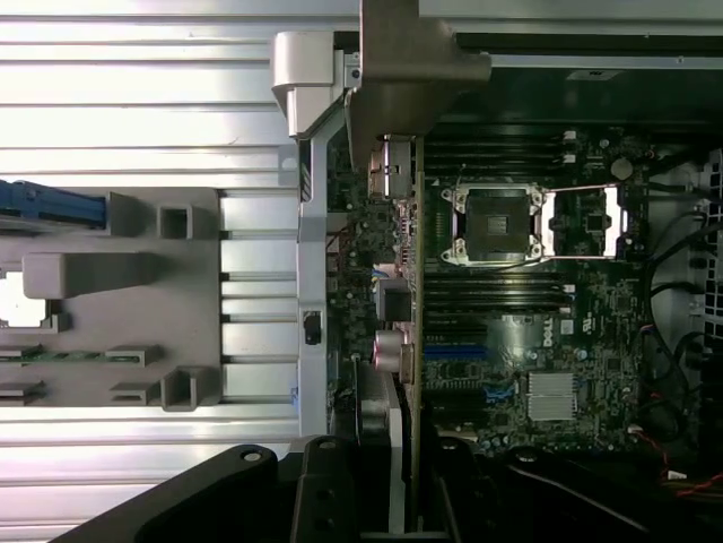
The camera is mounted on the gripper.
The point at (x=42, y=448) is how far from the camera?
The point at (x=42, y=448) sits about 42.7 cm away.
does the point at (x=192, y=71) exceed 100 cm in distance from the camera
nope
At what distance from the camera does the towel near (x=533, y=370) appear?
This photo doesn't show any towel.
